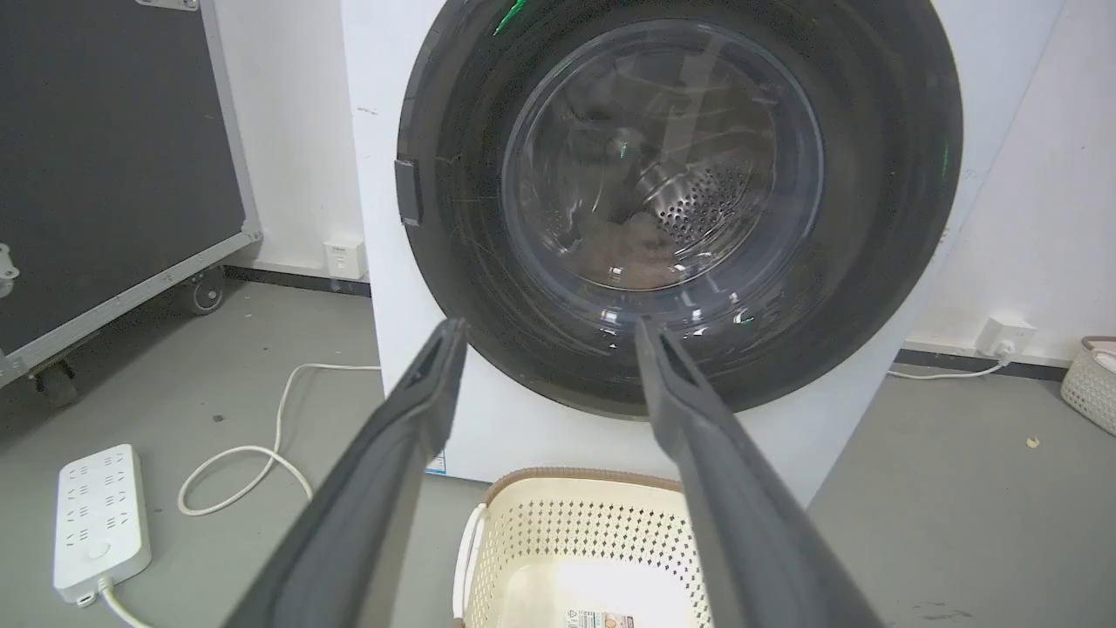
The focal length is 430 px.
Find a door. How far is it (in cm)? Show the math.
Position in the image: (871, 174)
Edges: (418, 209), (949, 209)
Span in pixels = 949 - 418 = 531 px
Physical span: about 46.7 cm
Depth = focal length * physical span / span in pixels = 430 * 46.7 / 531 = 37.8 cm
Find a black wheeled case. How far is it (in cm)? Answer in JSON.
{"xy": [105, 157], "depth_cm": 70.3}
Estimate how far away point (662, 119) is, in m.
0.415
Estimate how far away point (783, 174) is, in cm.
41.7
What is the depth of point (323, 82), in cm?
92.9
